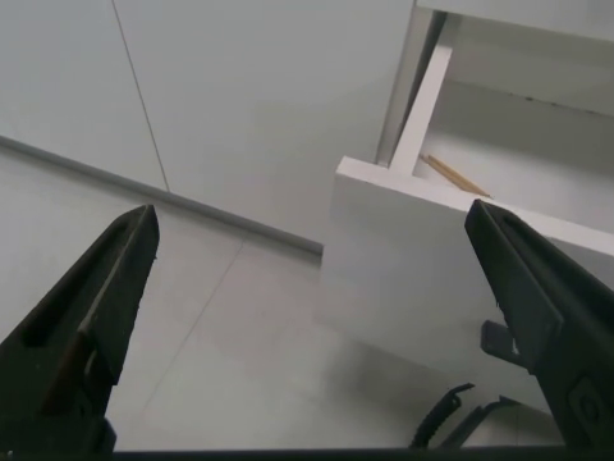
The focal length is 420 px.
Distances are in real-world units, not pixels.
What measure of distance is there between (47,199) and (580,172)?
38.77 inches

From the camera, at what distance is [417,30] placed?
0.447 m

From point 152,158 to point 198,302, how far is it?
0.918ft

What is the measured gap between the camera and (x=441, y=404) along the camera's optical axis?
0.561 metres

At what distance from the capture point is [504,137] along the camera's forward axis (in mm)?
575

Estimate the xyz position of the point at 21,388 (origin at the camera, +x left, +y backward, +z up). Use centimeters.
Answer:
(4.7, -6.6, -2.6)

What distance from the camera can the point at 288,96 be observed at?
55.8 cm

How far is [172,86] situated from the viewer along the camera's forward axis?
61.2 cm

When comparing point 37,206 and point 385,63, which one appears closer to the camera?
point 385,63

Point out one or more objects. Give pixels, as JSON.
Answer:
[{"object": "chopsticks", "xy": [454, 178]}]

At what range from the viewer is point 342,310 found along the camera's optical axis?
387mm

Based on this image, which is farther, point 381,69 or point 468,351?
point 381,69

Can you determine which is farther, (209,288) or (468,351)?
(209,288)

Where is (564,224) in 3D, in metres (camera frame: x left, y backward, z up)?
(-0.149, -0.255, 0.004)

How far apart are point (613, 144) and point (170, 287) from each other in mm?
738

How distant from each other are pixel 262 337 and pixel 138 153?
40.2cm

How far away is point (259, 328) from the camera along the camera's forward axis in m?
0.767

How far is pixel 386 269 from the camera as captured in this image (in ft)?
1.058
